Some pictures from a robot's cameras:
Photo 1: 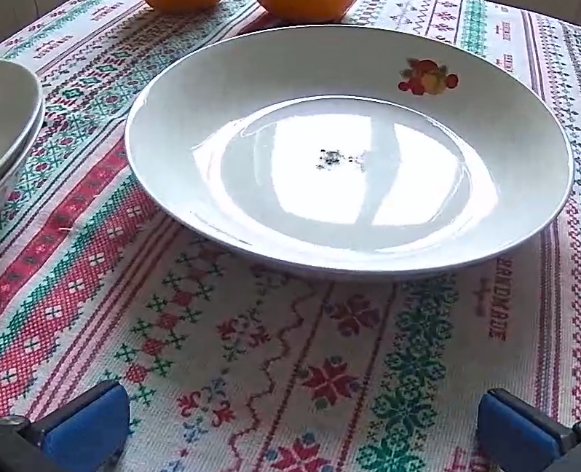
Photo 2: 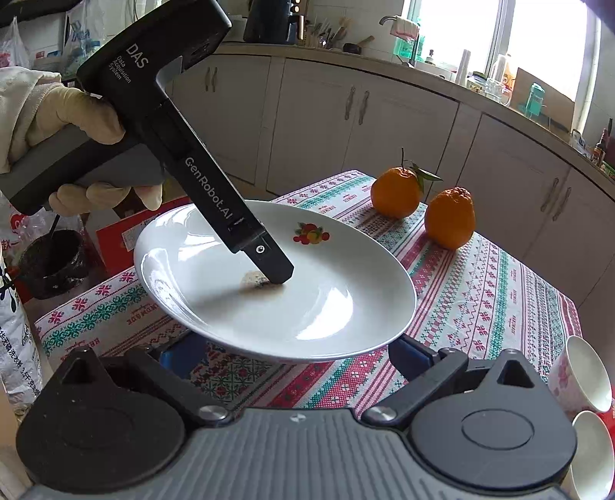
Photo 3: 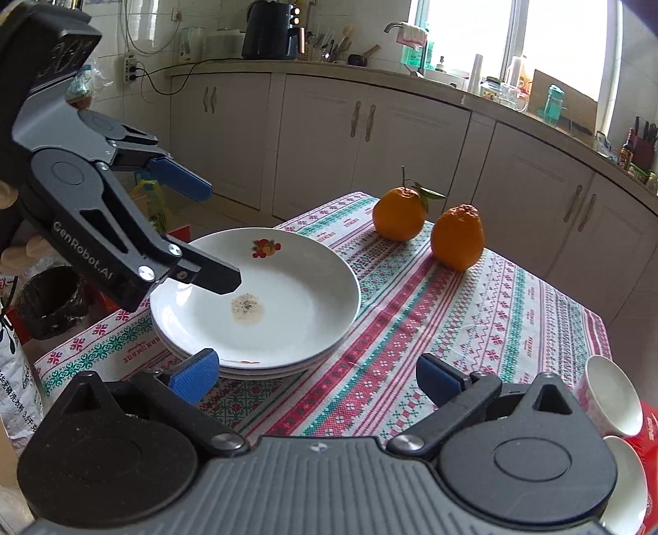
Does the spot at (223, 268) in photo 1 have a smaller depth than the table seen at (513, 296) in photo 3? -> yes
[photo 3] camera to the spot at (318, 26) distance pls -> ~125.1 cm
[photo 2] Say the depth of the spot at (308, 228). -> ~21.9 cm
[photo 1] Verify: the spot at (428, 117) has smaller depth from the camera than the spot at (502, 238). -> no
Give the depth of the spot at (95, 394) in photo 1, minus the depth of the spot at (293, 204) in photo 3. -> -124.0 cm
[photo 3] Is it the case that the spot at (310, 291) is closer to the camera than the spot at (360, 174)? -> yes
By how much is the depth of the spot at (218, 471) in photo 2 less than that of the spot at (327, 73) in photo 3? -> 91.2 cm
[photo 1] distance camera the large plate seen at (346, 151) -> ~24.3 cm
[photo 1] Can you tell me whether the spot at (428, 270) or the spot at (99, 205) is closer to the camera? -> the spot at (428, 270)
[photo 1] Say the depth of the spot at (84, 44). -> ~35.7 cm
